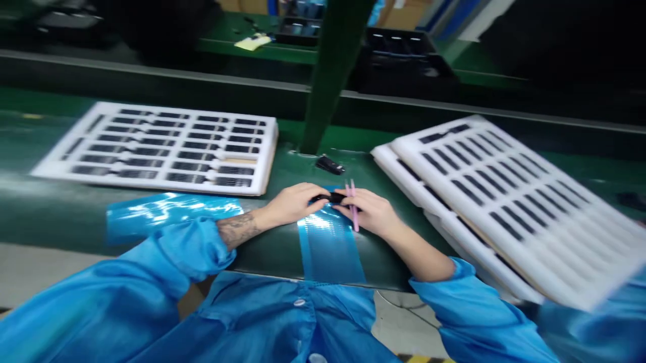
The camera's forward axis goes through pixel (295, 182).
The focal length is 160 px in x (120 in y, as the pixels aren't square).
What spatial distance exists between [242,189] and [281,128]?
314 millimetres

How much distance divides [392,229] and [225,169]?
343mm

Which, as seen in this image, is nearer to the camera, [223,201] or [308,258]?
[308,258]

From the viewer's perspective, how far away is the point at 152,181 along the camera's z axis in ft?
0.970

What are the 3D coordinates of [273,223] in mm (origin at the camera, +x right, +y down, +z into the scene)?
(-40, 97, 284)

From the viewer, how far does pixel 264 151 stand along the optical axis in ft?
1.122

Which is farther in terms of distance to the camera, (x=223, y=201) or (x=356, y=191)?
(x=223, y=201)

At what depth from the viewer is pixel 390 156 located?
35.6 centimetres

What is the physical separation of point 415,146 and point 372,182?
13.5 centimetres

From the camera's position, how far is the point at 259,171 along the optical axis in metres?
0.326

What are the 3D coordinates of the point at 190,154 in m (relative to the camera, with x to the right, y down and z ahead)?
(-0.221, -0.076, 0.335)

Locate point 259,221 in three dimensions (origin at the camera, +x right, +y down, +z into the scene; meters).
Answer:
(-0.064, 0.092, 0.278)

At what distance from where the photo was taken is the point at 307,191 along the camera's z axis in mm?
294

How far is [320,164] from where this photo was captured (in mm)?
390

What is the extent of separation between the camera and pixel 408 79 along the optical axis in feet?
1.652

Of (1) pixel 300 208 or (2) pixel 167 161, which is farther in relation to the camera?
(2) pixel 167 161

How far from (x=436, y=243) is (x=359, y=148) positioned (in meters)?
0.346

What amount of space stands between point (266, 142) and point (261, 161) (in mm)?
63

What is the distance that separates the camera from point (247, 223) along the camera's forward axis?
276mm

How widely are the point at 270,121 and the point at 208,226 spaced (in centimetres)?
32.3

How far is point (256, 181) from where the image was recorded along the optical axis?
1.039 ft
